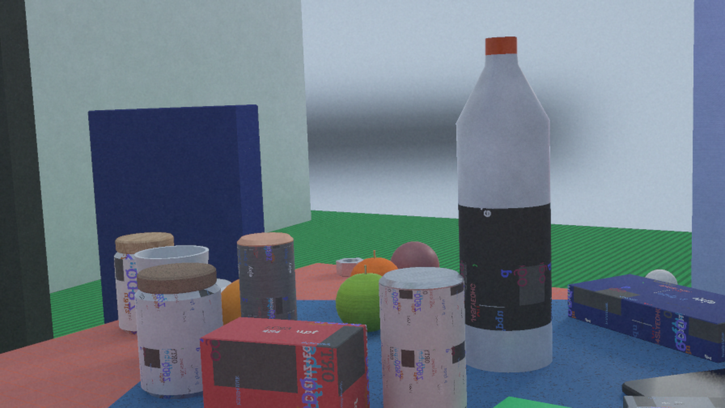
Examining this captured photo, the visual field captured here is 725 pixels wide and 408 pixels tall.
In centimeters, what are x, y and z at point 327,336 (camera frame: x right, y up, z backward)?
(-2.7, -10.2, -65.4)

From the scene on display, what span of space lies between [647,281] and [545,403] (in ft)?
1.10

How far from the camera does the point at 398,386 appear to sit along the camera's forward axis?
64.6 cm

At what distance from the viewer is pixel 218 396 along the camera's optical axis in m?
0.67

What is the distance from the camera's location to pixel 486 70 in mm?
795

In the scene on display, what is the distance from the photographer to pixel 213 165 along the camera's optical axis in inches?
96.40

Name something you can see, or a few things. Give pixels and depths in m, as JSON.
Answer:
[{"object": "bottle", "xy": [505, 217], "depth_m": 0.777}, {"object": "jar", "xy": [175, 326], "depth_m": 0.744}, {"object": "box", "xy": [654, 312], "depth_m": 0.863}, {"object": "nut", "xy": [346, 266], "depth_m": 1.251}]

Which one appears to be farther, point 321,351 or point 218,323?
point 218,323

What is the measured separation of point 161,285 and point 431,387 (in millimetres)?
259

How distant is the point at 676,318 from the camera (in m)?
0.84

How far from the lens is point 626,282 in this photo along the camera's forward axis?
0.98 metres

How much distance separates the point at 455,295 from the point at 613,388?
0.670 feet

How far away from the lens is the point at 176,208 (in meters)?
2.56

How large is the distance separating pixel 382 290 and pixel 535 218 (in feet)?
0.67

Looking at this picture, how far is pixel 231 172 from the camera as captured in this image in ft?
7.90

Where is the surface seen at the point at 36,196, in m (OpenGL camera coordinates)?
(-0.869, 0.020, -2.261)

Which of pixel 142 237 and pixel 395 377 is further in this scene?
pixel 142 237

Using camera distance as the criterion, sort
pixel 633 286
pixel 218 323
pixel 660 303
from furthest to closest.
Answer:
pixel 633 286, pixel 660 303, pixel 218 323
